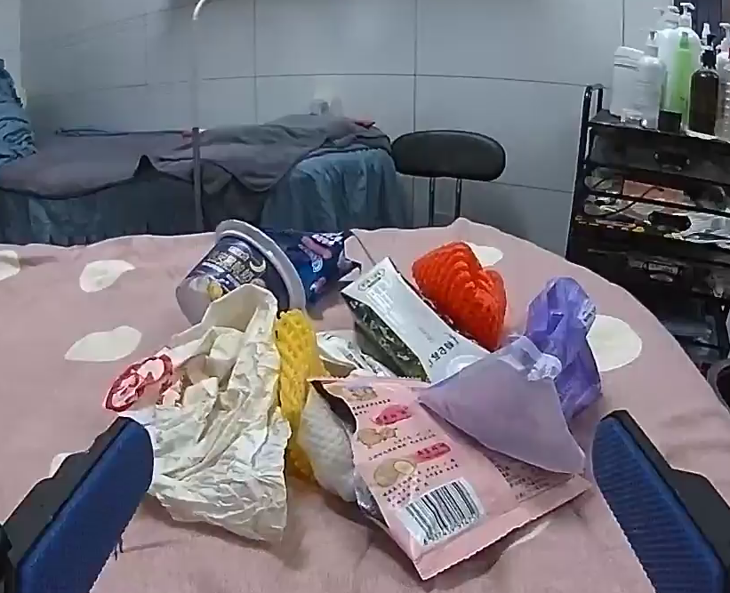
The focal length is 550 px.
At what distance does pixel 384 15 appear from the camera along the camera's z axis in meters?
1.49

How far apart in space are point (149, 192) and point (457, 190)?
32.44 inches

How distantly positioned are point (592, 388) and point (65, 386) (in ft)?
1.22

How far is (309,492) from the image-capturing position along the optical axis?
26.4 cm

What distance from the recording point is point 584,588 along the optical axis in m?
0.18

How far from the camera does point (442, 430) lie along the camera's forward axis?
25.7cm

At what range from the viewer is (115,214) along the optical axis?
1.23 m

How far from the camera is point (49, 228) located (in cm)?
137.3

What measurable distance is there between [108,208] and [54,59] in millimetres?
1741

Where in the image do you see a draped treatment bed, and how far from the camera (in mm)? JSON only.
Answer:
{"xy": [261, 156], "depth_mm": 1101}

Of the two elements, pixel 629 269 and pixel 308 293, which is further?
pixel 629 269

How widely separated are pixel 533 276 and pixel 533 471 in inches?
10.29

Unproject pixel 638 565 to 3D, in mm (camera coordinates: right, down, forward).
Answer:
(110, 111, 182)

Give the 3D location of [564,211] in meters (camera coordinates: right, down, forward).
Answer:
(0.560, -0.236, 1.455)

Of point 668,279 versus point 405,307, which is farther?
point 668,279

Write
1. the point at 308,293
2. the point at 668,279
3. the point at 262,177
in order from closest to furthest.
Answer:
the point at 308,293 → the point at 668,279 → the point at 262,177

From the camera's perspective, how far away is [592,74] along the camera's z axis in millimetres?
1282

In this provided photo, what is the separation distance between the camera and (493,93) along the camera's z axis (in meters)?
1.43
